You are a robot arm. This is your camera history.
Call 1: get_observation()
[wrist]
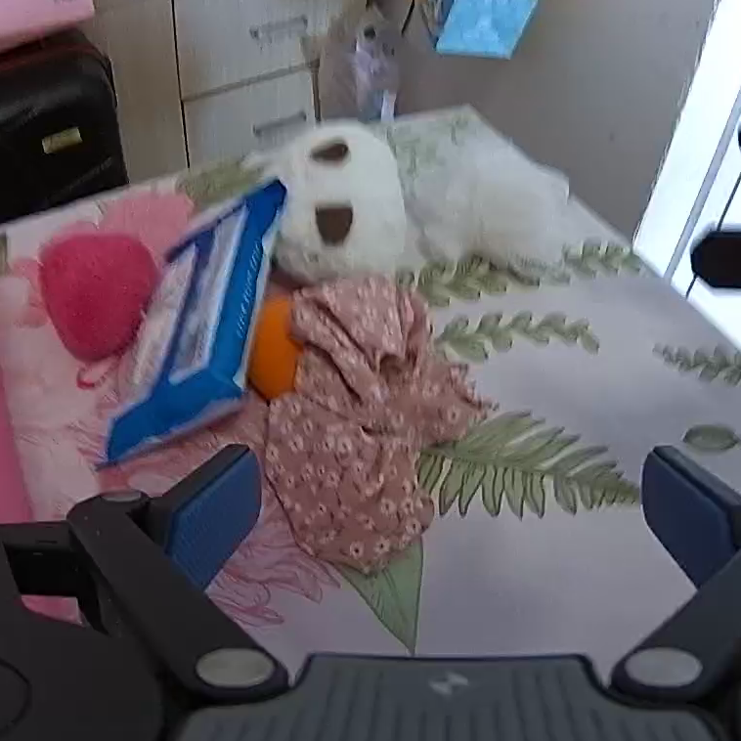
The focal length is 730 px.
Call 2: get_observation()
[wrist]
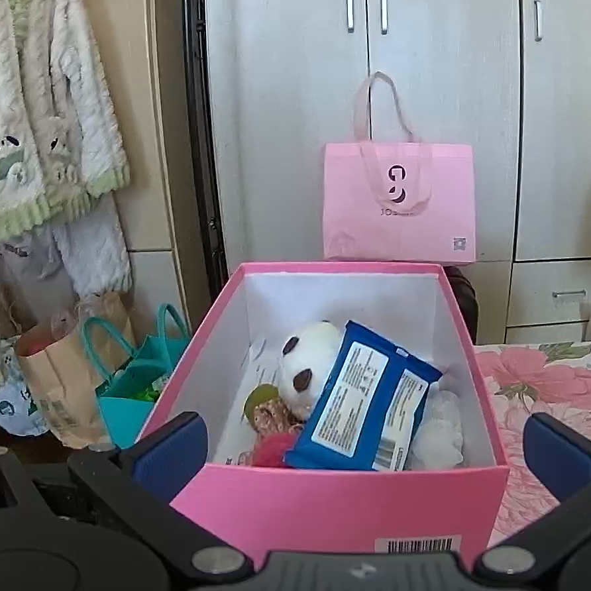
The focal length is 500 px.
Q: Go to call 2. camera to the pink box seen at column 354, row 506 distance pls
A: Roughly 23.8 cm from the viewpoint.
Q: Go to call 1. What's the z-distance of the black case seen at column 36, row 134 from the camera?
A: 71.1 cm.
